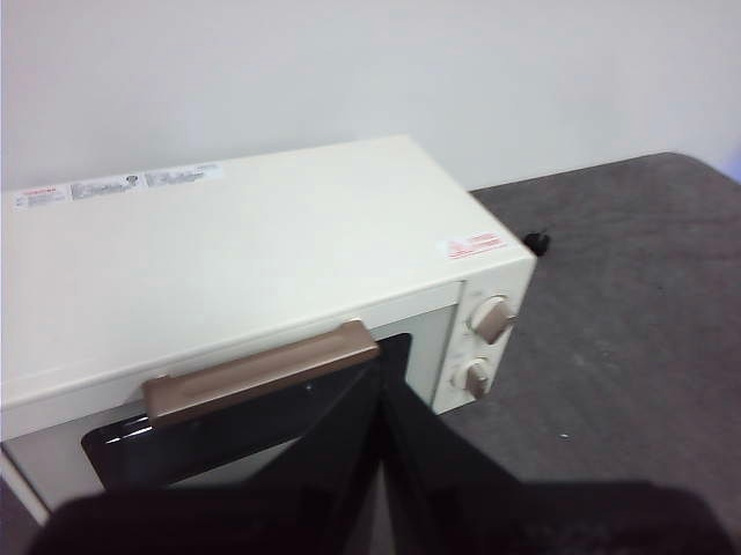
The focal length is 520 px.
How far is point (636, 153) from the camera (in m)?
0.975
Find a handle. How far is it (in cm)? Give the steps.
Position in the image: (183, 398)
Opposite edges: (146, 406), (373, 340)
Span in pixels = √((373 - 146)² + (406 - 340)²) = 236 px
Real span ≈ 13.2 cm
Distance from the camera = focal length × real span / span in pixels = 520 × 13.2 / 236 = 29.1 cm
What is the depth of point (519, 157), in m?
0.851
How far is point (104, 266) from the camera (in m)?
0.342
